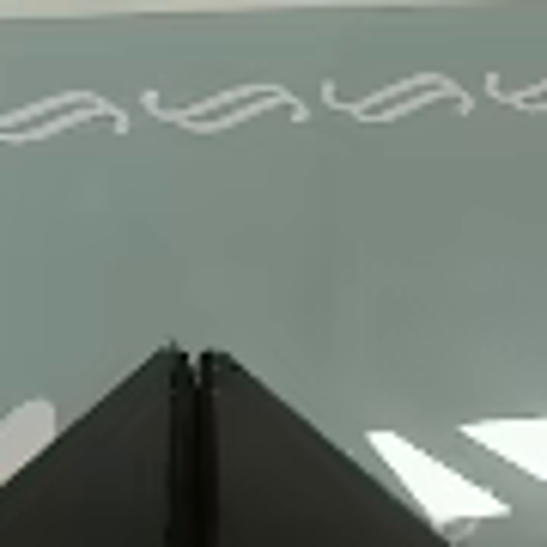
Query: How far away does the spot at <446, 471> sit from the point where this was shot? Reply in plain English.
Result: Somewhere near 32.4 cm.
Query: Depth estimate for the spot at <355, 331>, please. Reply in plain English.
Result: Depth: 30.2 cm.
Query: What's the depth of the spot at <355, 233> in this frame? Reply in plain English.
Result: Approximately 29.3 cm.
